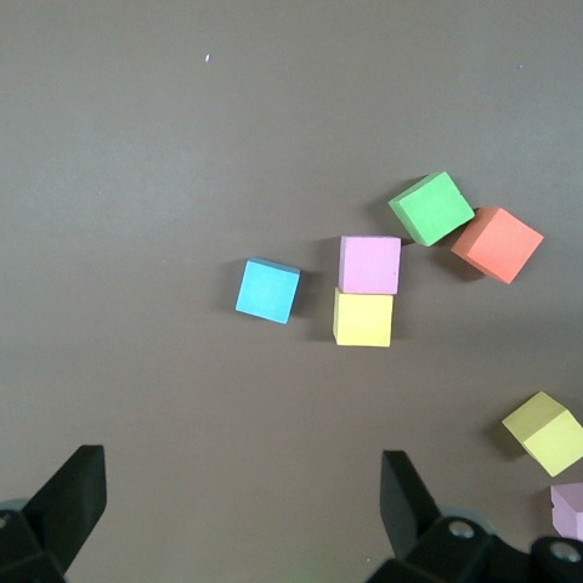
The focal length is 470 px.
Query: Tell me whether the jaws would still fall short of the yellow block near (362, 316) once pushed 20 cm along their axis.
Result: Yes.
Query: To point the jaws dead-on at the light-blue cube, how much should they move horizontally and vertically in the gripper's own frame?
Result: Right 0.3 cm and up 3.9 cm.
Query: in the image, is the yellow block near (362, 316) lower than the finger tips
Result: No.
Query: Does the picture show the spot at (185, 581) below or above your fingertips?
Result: Below.
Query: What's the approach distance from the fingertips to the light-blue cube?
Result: About 37.5 cm.
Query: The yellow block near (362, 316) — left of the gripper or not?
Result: No.
